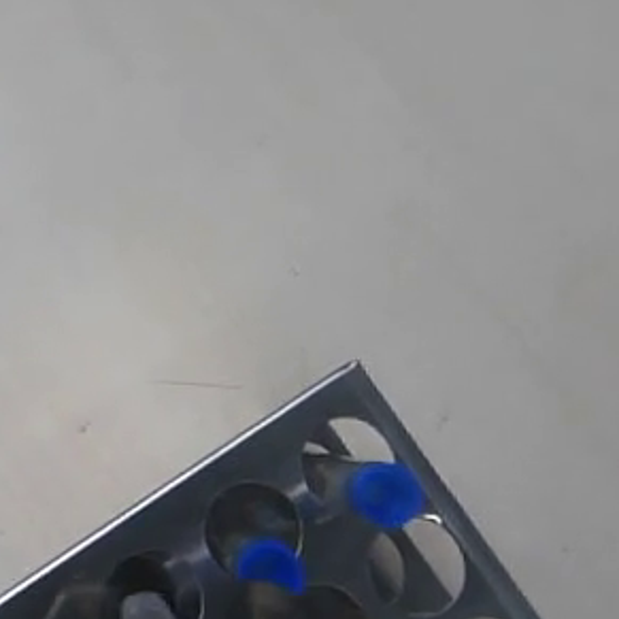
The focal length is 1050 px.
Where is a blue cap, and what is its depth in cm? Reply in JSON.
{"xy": [383, 494], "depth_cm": 18.8}
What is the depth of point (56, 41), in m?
0.318
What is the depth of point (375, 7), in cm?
33.4
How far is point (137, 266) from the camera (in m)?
0.308
